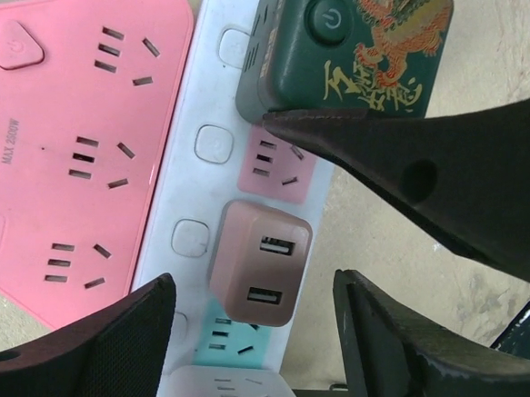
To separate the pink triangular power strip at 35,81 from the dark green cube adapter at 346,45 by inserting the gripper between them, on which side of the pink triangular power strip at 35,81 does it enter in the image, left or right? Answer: right
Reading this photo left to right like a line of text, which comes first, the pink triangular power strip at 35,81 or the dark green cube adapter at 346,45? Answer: the pink triangular power strip
